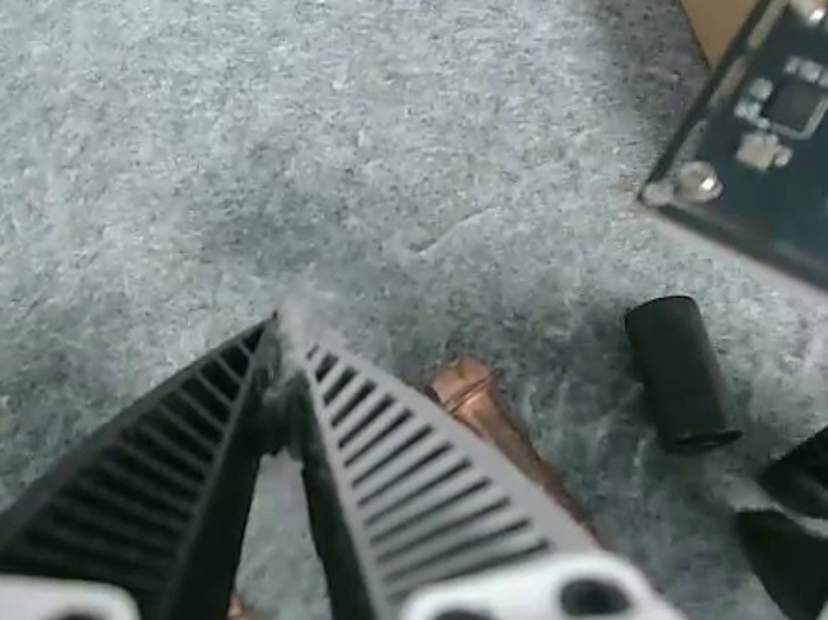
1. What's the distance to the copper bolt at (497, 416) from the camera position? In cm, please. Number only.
20
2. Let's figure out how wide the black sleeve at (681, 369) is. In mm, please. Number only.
18
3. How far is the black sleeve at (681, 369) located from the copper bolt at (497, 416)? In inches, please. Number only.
2
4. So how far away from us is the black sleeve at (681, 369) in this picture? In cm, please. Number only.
20
